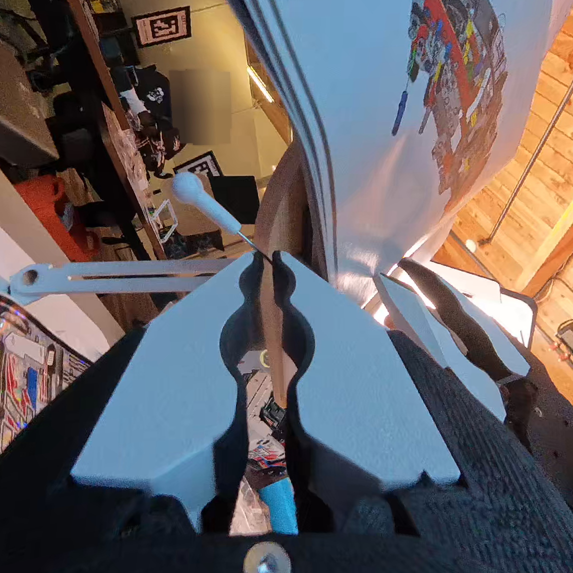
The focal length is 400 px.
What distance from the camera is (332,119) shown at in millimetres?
135

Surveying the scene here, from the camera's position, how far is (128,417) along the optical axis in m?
0.072

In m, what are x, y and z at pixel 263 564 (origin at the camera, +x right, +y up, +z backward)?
(-0.003, -0.036, -0.051)

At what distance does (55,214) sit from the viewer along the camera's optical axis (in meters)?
1.827

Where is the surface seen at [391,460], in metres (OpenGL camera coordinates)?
(0.017, -0.029, -0.068)

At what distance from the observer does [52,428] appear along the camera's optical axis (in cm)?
7.0

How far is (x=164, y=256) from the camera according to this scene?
76.53 inches

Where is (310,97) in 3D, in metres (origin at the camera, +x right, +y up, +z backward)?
(0.007, 0.058, -0.126)

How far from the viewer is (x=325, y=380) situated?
0.270 feet

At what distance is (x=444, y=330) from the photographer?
0.228 metres

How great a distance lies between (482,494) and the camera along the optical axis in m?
0.063

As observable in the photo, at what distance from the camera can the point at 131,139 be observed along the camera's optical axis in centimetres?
166.5
